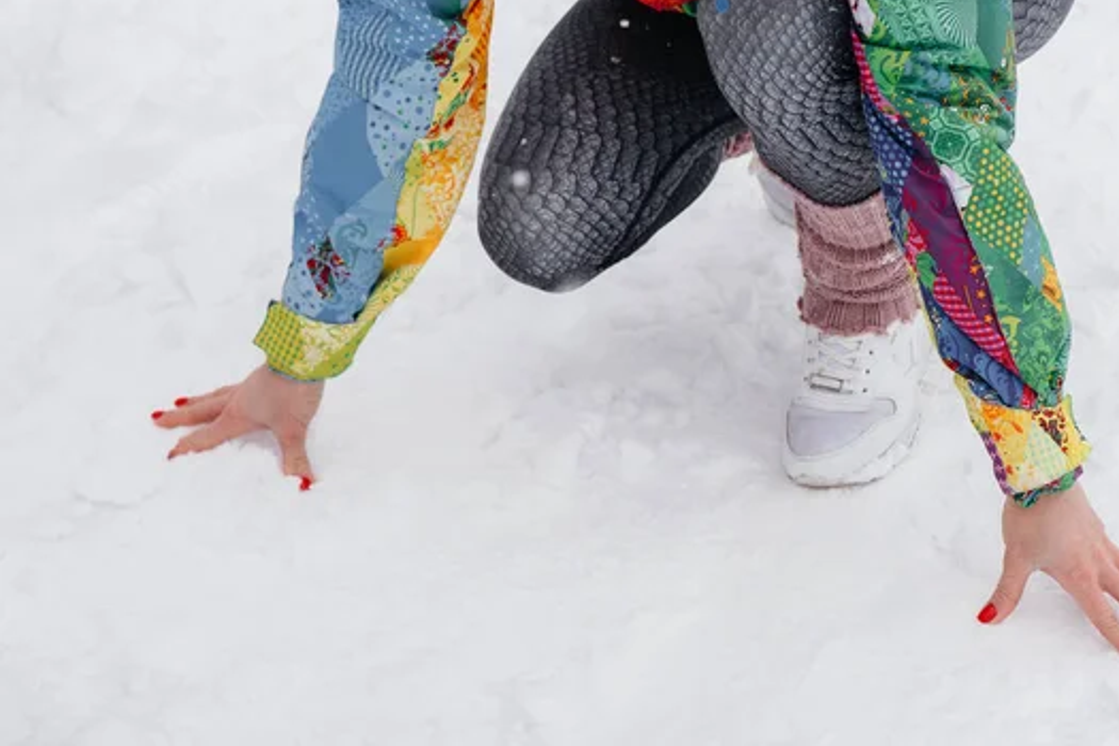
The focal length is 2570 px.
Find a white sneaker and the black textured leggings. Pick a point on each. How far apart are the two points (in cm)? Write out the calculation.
White sneaker: at (855, 406), depth ≈ 206.2 cm
Black textured leggings: at (668, 120), depth ≈ 203.2 cm
Difference in the image plane ≈ 27.3 cm
Depth difference = 206.2 - 203.2 = 3.0 cm
Total distance = sqrt(difference in the image plane^2 + depth difference^2) = sqrt(27.3^2 + 3.0^2) = 27.5 cm
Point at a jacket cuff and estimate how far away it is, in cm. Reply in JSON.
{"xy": [1030, 446], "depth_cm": 177.2}
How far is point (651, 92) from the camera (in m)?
2.037
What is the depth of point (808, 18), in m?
1.819
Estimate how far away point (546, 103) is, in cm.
204.9
